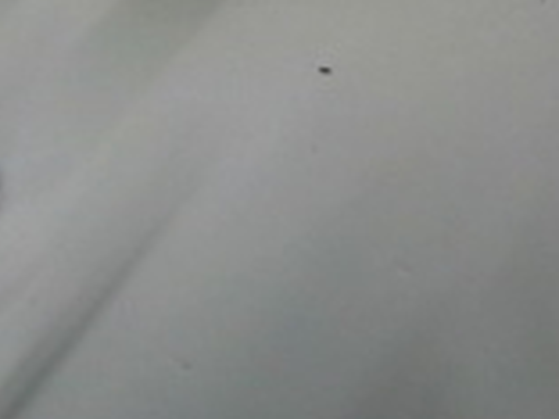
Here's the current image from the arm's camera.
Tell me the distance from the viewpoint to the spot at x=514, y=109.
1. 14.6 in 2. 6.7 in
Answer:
2
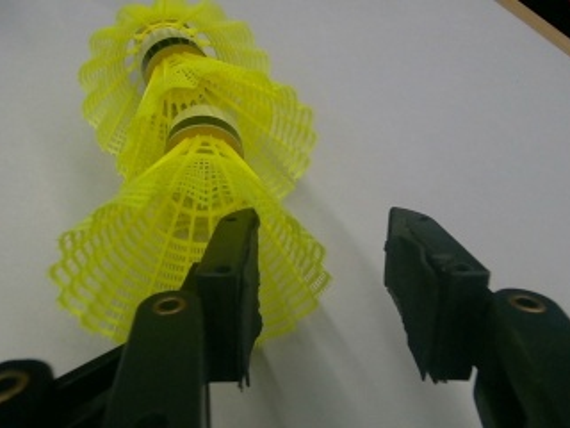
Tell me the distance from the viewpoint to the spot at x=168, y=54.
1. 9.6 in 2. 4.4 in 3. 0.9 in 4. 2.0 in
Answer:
2
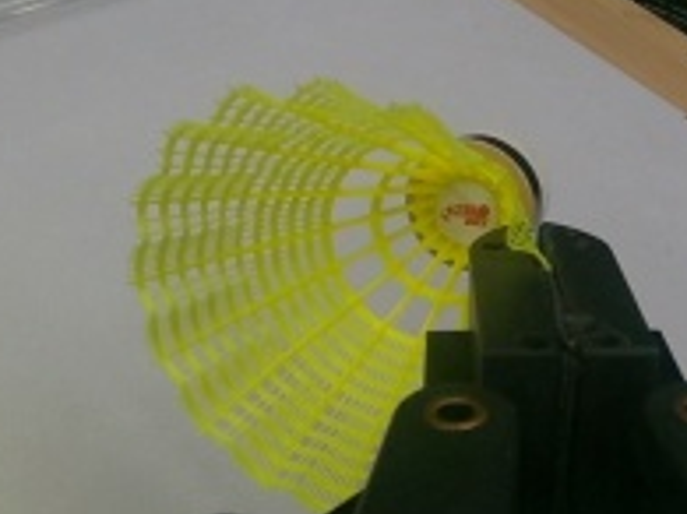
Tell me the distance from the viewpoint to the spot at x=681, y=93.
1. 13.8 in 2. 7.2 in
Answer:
1
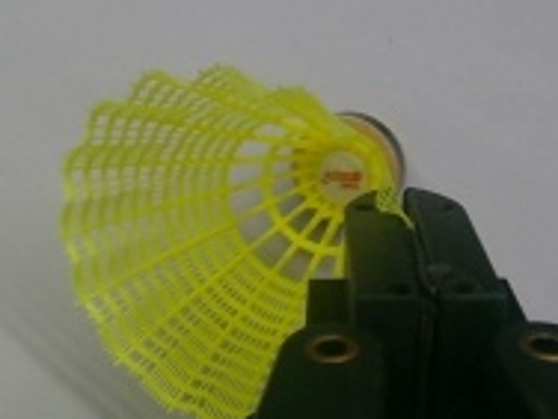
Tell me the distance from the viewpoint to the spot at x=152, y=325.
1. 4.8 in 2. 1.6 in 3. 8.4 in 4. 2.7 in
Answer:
1
